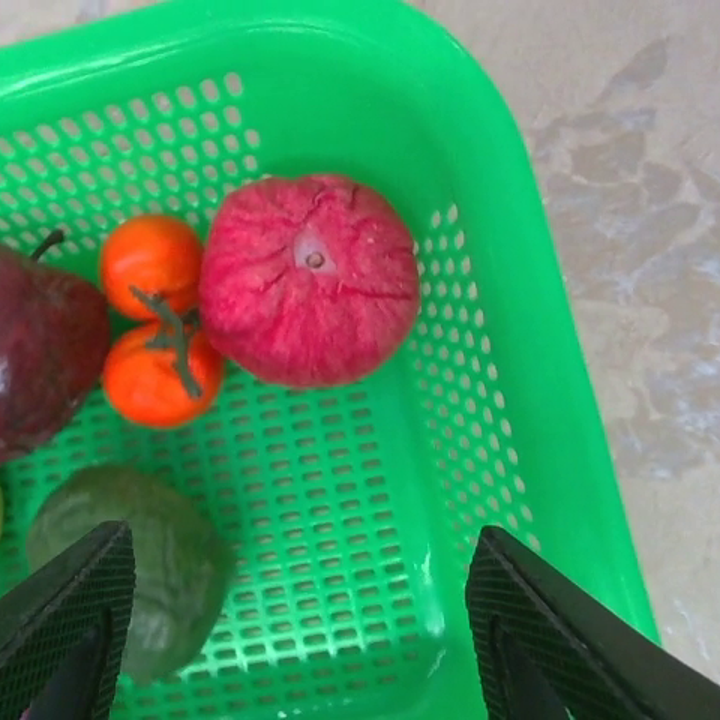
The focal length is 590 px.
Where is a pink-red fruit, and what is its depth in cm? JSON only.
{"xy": [309, 279], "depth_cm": 16.9}
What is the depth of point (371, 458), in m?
0.226
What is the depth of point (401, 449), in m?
0.225
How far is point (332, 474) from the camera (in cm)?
22.8
